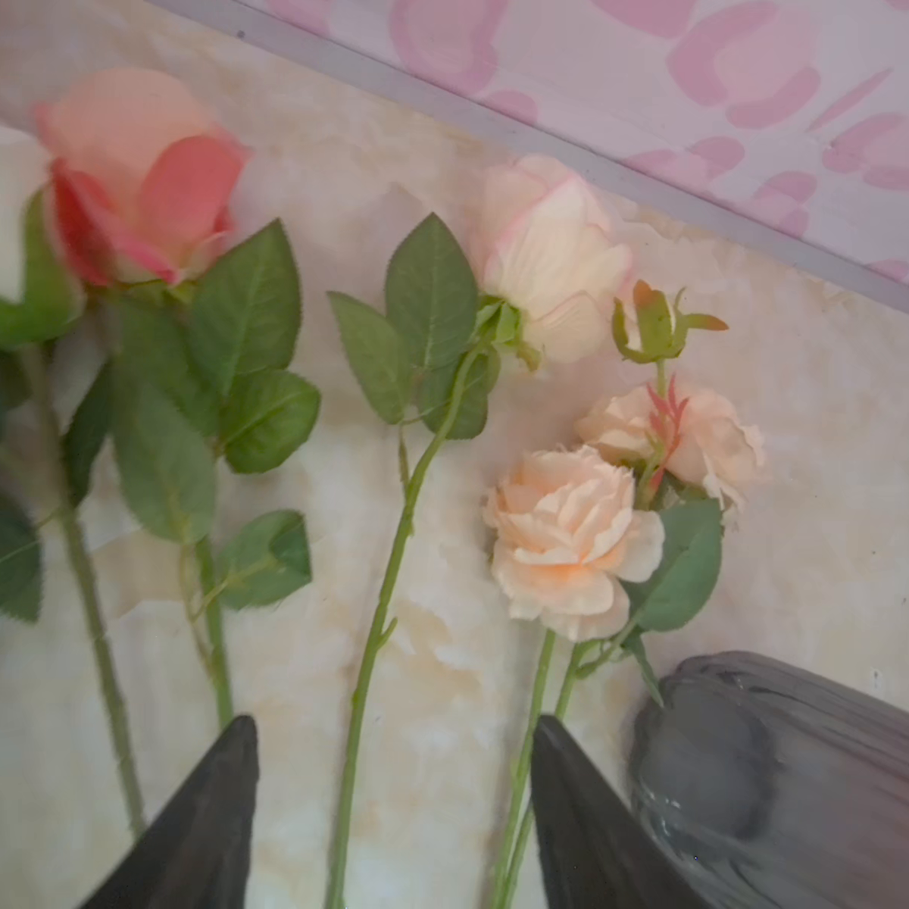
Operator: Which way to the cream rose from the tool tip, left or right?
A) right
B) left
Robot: A
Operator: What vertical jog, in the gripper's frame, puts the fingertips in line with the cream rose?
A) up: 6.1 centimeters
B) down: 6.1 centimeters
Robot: A
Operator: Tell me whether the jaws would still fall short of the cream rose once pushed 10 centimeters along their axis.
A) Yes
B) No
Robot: A
